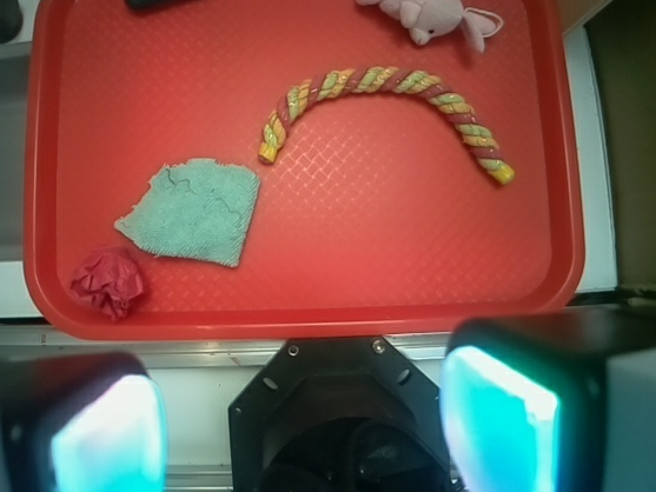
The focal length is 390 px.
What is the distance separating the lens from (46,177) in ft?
0.86

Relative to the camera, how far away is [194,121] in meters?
0.28

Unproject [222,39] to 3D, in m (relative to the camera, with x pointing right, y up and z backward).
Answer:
(-0.081, 0.158, -0.285)

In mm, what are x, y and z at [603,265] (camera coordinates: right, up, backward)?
(226, -16, -315)

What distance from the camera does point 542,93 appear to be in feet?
0.98

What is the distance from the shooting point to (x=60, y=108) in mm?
273

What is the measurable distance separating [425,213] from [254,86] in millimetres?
159

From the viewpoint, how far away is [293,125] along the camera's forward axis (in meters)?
0.28

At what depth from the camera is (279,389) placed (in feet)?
0.87

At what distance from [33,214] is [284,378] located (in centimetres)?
21.2

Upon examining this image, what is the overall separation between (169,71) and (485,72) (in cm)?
24.4

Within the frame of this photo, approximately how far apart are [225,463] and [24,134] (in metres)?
0.30

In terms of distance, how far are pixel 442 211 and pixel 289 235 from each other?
0.12 m

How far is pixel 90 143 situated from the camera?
0.898ft

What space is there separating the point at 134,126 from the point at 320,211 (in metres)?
0.15

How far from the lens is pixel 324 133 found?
28.7cm

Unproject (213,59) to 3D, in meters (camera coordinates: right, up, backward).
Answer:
(-0.086, 0.142, -0.284)

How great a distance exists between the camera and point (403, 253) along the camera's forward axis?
0.29 metres
